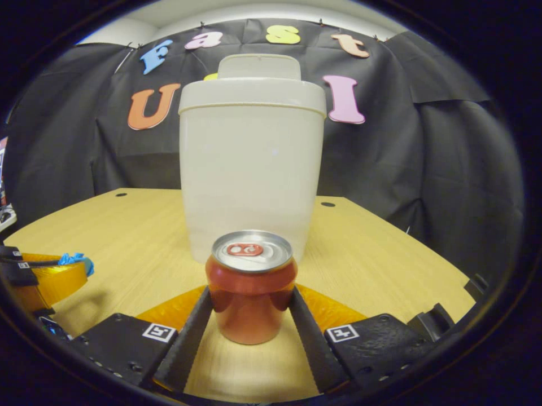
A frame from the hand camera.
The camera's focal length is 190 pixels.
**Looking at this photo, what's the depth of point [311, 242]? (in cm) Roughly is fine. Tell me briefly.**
From where the picture was taken, point [311, 242] is about 36 cm away.

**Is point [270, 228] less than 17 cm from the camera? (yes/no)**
No.

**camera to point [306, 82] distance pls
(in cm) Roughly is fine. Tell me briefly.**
The z-distance from the camera to point [306, 82] is 17 cm.

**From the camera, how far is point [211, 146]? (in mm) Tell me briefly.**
Point [211, 146] appears at a camera distance of 202 mm.

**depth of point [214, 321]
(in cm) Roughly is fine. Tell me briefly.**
Measured from the camera, point [214, 321] is 15 cm away.

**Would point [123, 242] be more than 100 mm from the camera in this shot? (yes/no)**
Yes.

